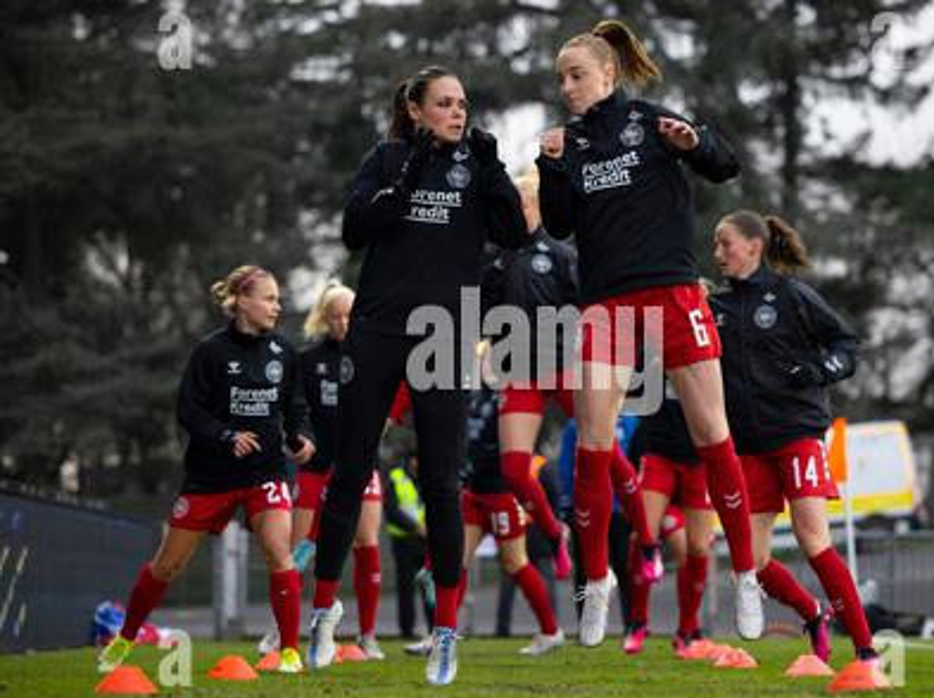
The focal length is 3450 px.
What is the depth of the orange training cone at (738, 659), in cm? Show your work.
Endpoints: (712, 662), (757, 662)
Physical size ≈ 24.7 cm
Size in pixels = 757 - 712 = 45 px
Depth = focal length × physical size / size in pixels = 3450 × 24.7 / 45 = 1893.7 cm
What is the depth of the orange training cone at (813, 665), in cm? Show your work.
Endpoints: (784, 672), (835, 672)
Physical size ≈ 24.3 cm
Size in pixels = 835 - 784 = 51 px
Depth = focal length × physical size / size in pixels = 3450 × 24.3 / 51 = 1643.8 cm
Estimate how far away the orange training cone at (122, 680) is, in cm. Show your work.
Endpoints: (96, 687), (156, 687)
Physical size ≈ 25.3 cm
Size in pixels = 156 - 96 = 60 px
Depth = focal length × physical size / size in pixels = 3450 × 25.3 / 60 = 1454.8 cm
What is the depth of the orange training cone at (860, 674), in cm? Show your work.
Endpoints: (828, 686), (890, 683)
Physical size ≈ 25.5 cm
Size in pixels = √((890 - 828)² + (686 - 683)²) = 62 px
Depth = focal length × physical size / size in pixels = 3450 × 25.5 / 62 = 1419.0 cm
